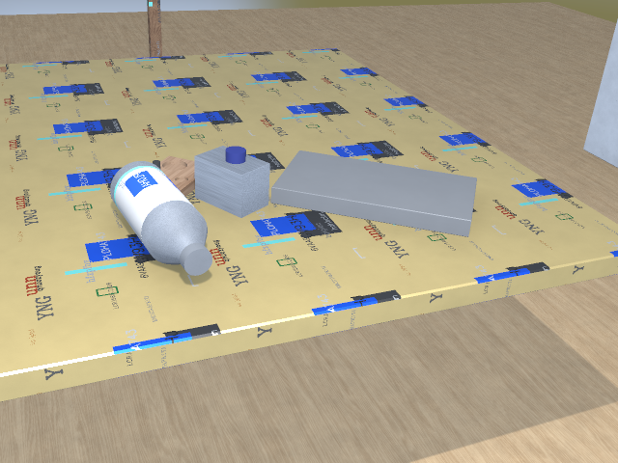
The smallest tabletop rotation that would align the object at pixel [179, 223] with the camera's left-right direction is 60°.
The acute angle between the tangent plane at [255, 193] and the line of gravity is 0°.
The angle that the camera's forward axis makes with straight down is 61°.
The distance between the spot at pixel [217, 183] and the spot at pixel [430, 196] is 0.26 meters.
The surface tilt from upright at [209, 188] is 0°.
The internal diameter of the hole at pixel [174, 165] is 0.03 meters.
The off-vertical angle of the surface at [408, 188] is 90°.
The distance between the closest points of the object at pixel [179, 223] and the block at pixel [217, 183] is 0.04 meters.
